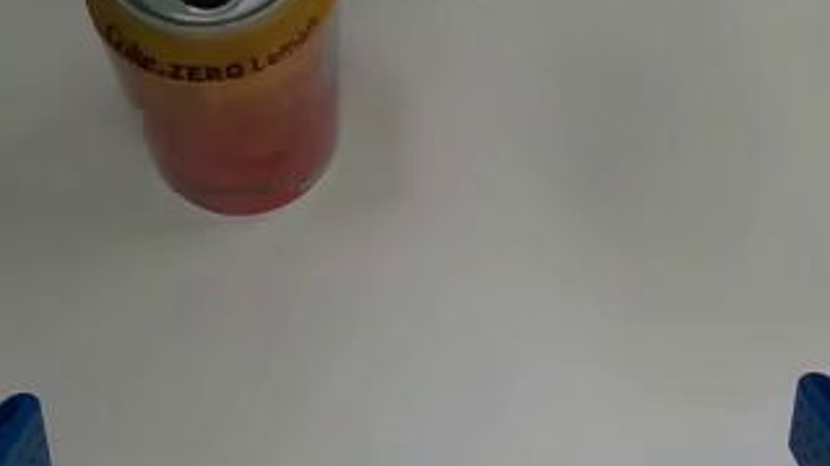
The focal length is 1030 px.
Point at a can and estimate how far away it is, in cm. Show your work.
Location: (219, 1)
Opposite edges: (100, 32), (334, 32)
Size in pixels = 334 − 100 = 234 px
Real size ≈ 6.1 cm
Depth = focal length × real size / size in pixels = 1030 × 6.1 / 234 = 26.9 cm
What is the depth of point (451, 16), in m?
0.394
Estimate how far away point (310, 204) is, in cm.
35.5
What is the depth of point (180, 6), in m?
0.248
